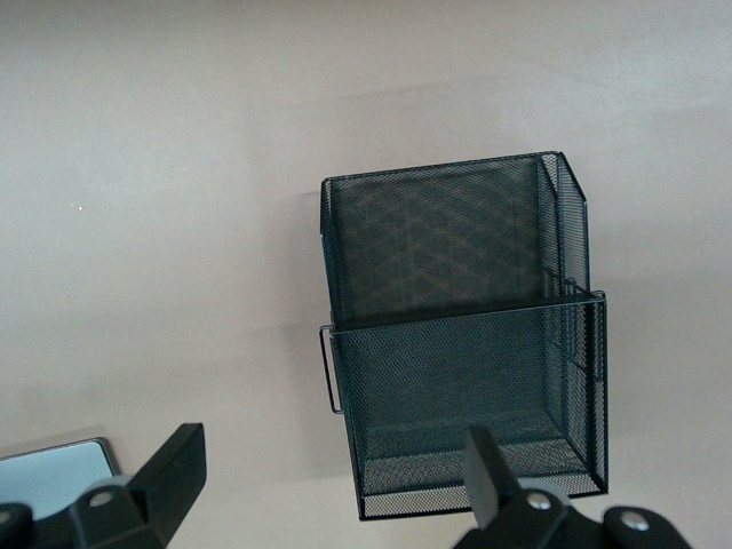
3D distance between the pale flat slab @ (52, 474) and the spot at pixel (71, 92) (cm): 49
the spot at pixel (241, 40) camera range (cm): 48
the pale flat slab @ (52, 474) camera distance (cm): 59
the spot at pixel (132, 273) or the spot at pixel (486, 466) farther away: spot at pixel (132, 273)
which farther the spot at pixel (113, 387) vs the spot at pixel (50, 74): spot at pixel (113, 387)
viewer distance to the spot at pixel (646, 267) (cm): 54
